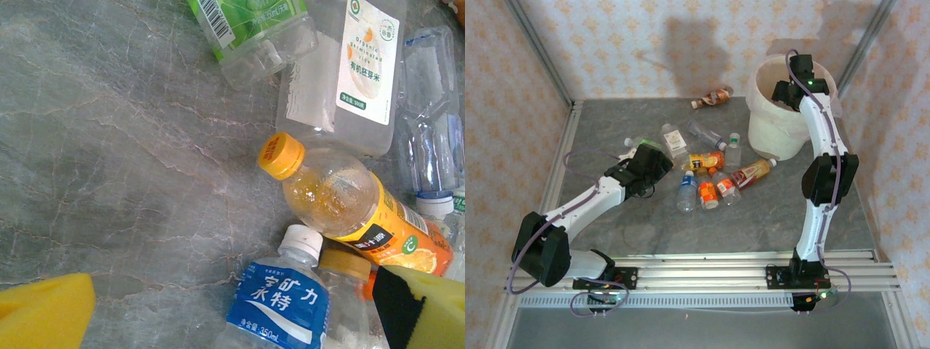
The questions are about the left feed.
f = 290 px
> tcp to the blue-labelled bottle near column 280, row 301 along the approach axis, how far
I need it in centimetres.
approx. 5.9 centimetres
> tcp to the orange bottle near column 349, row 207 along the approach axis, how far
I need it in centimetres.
approx. 10.1 centimetres
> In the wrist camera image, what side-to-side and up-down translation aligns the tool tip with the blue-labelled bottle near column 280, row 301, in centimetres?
right: 3.0 centimetres; down: 7.9 centimetres
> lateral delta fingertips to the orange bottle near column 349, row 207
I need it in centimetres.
right: 8.1 centimetres
